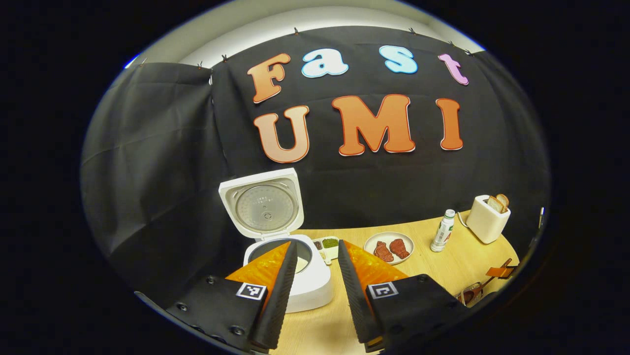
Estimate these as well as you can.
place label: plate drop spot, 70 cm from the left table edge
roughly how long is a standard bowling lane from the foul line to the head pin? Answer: it's about 18 metres, or 60 feet, from the foul line to the head pin.
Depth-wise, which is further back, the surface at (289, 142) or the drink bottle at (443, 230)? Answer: surface at (289, 142)
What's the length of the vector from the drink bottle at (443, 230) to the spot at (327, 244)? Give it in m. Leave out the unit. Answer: 0.471
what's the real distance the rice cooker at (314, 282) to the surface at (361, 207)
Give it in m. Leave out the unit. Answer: 0.547
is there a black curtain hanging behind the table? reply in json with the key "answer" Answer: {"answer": "yes"}
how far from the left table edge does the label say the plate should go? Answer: 70 cm
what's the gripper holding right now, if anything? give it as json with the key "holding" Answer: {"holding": null}
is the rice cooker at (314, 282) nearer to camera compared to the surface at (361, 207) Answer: Yep
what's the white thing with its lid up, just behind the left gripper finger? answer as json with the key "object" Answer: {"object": "rice cooker"}
